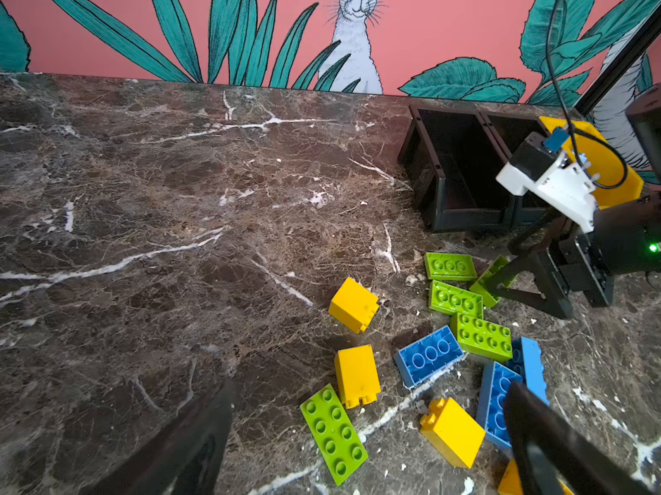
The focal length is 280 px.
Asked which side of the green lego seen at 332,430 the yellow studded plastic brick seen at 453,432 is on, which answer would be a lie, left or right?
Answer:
left
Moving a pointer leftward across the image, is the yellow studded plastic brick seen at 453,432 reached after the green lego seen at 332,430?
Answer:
no
